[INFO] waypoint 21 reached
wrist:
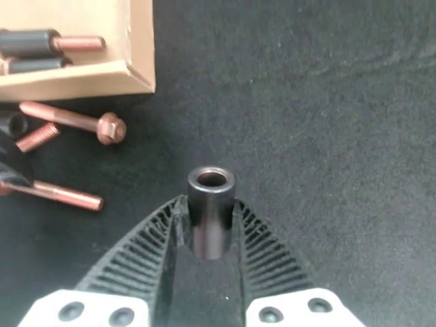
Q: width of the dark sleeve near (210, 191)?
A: ~0.7 in
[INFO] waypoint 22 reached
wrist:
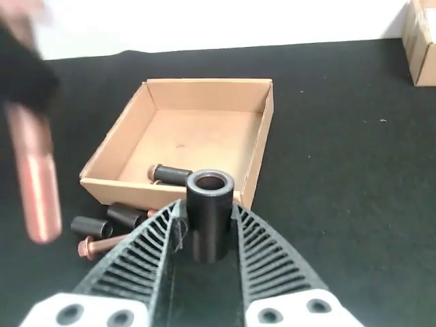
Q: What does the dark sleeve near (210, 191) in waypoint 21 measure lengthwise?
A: ~1.7 in
